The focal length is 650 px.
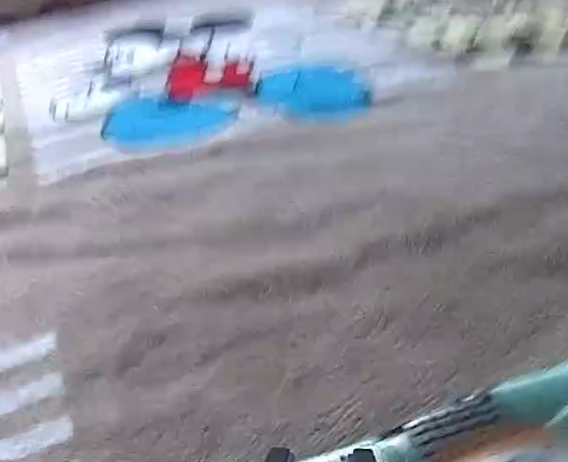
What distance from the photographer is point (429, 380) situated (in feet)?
0.69

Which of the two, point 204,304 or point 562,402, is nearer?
point 562,402

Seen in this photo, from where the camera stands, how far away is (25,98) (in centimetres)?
51.6

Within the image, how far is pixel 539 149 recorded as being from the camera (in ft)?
1.16

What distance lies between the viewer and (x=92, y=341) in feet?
0.79

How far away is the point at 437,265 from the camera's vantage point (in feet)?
0.87

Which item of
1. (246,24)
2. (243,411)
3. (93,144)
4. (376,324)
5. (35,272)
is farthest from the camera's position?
(246,24)

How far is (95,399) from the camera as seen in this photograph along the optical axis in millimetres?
215

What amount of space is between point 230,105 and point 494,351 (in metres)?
0.28

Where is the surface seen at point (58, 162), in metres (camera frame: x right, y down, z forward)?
(-0.142, -0.046, 0.393)

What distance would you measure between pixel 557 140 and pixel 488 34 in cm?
22.7

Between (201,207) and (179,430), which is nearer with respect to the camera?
(179,430)

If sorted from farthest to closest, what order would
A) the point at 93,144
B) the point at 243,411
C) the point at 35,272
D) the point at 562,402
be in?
the point at 93,144 > the point at 35,272 > the point at 243,411 > the point at 562,402

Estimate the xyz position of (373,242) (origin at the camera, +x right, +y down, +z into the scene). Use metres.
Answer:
(0.039, 0.005, 0.282)

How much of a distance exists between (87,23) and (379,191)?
1.825 feet

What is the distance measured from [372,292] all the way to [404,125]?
166 millimetres

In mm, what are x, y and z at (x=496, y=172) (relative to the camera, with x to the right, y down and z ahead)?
(111, -33, 331)

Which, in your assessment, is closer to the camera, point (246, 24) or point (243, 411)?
point (243, 411)

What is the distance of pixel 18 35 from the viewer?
0.75 meters

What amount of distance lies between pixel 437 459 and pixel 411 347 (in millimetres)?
56

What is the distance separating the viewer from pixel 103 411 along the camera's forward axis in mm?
209

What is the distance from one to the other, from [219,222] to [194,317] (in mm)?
70

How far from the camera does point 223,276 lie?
270 millimetres
